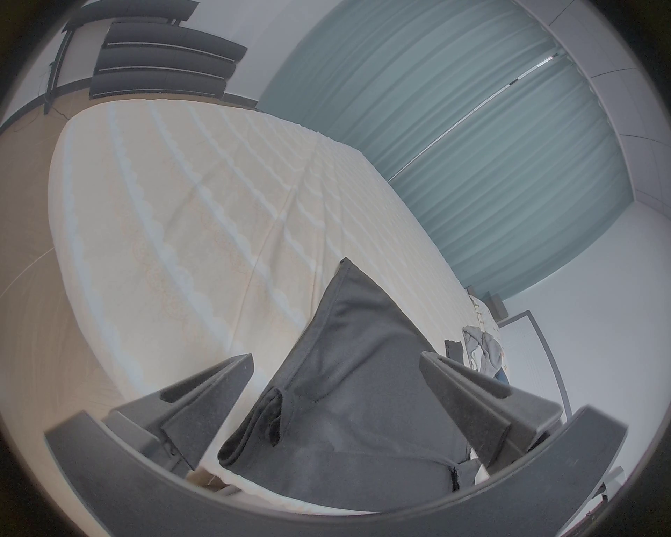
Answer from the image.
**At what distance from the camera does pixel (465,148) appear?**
107.0 centimeters

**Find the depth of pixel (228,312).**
14.7 centimeters

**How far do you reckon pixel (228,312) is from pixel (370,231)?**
38.5 centimeters

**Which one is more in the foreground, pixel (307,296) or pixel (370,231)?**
pixel (307,296)

